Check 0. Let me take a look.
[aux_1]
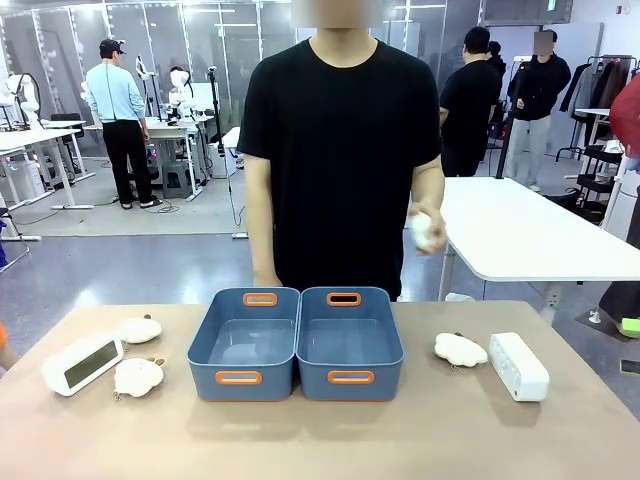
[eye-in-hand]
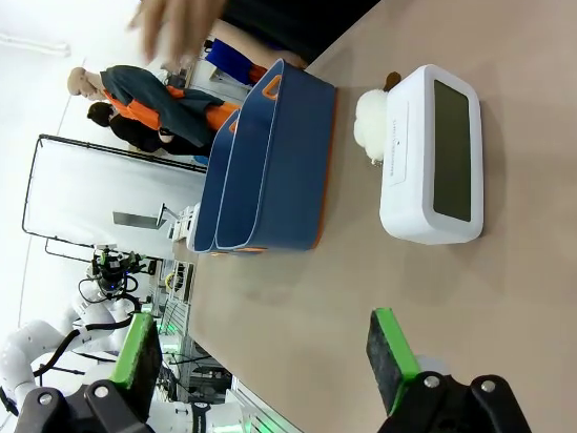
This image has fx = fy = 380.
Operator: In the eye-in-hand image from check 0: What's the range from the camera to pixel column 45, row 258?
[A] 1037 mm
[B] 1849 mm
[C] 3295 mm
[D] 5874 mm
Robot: [C] 3295 mm
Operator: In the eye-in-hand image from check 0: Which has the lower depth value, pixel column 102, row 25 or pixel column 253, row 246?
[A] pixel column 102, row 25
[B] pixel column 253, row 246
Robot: [B] pixel column 253, row 246
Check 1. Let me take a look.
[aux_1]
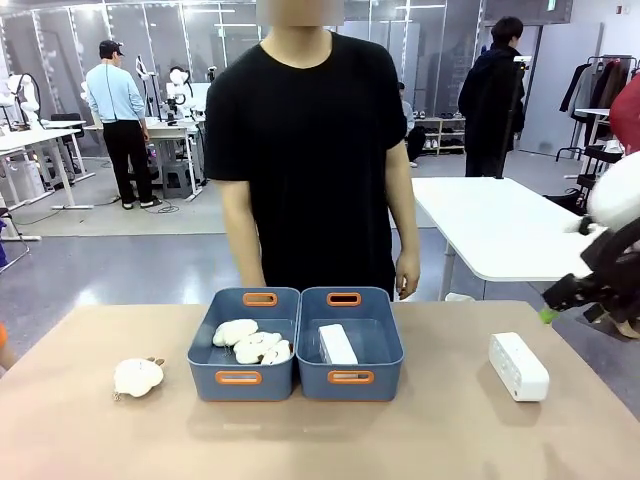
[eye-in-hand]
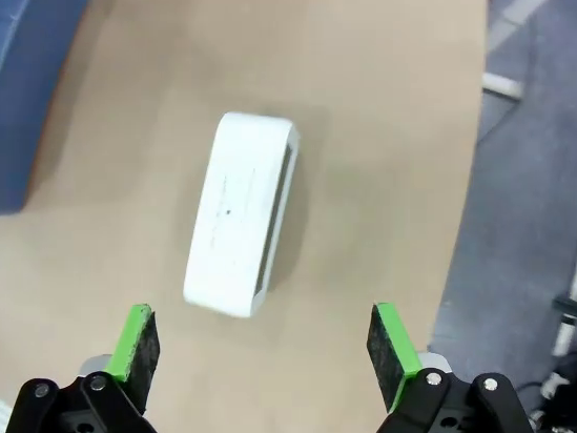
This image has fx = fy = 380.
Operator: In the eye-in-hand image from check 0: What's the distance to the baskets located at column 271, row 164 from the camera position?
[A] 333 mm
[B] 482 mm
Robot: [B] 482 mm
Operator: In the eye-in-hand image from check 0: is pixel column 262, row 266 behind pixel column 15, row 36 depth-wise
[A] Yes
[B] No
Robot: [B] No
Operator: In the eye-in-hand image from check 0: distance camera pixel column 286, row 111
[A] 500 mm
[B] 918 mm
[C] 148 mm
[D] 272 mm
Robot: [A] 500 mm
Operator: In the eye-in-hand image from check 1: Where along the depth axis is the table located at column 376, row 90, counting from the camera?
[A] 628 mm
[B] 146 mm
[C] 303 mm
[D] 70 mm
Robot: [C] 303 mm
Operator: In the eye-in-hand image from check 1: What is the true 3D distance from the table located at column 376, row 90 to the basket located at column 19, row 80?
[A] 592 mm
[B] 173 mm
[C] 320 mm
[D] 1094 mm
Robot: [C] 320 mm
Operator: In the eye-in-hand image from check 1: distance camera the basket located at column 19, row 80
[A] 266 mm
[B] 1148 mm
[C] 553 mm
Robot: [A] 266 mm
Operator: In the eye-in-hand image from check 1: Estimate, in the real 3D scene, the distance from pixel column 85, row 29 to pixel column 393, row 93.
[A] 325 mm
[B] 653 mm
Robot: [A] 325 mm
